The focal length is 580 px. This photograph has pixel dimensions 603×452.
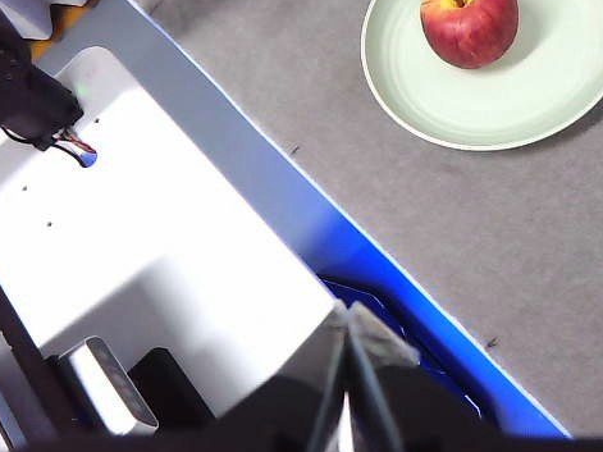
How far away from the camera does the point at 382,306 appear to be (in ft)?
3.685

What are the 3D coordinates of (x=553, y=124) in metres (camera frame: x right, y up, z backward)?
(0.181, 0.073, -0.401)

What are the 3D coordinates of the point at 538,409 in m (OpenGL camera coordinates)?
(0.165, -0.128, -0.396)

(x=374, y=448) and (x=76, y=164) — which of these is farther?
(x=76, y=164)

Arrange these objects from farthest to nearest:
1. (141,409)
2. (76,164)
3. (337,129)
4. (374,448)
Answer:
(76,164) → (337,129) → (141,409) → (374,448)

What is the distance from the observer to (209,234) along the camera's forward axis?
48.5cm

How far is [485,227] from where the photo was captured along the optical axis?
0.415 m

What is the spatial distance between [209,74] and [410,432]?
1.621 ft

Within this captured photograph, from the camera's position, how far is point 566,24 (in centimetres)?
42.9

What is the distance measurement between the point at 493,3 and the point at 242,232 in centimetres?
25.6

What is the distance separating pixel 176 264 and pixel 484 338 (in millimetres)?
252

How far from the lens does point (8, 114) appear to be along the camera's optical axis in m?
0.500

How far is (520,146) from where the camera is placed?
1.384ft

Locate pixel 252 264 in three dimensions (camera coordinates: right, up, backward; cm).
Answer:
(-3.9, -3.1, -46.6)

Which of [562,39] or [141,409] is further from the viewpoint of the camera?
[562,39]

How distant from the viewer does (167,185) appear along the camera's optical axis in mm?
512

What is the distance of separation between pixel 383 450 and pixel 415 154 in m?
0.381

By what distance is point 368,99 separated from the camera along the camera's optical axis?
475mm

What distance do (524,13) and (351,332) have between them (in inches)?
16.52

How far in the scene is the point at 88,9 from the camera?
167.9 centimetres

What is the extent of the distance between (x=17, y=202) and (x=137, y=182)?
0.406ft

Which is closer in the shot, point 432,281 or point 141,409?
point 141,409

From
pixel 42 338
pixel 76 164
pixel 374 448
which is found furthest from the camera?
pixel 76 164
